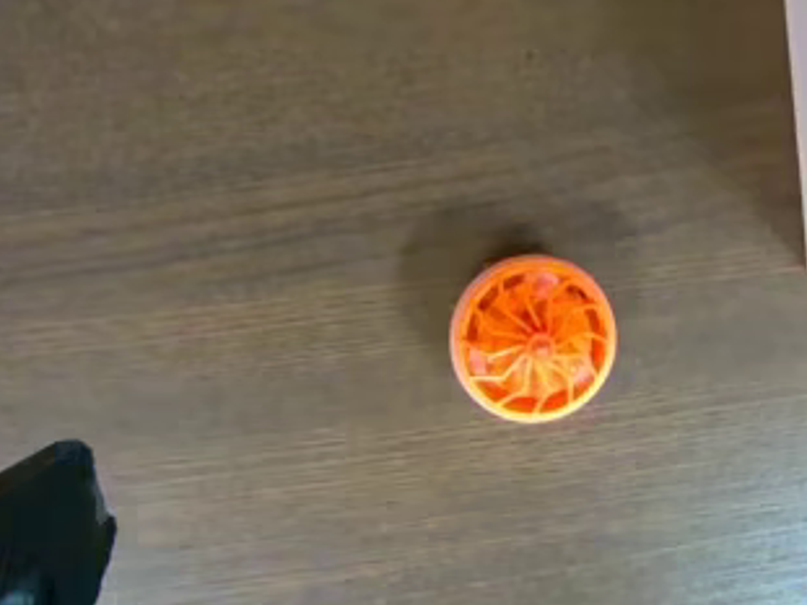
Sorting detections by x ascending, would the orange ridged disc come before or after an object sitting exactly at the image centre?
After

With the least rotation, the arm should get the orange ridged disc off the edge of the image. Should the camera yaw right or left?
Left

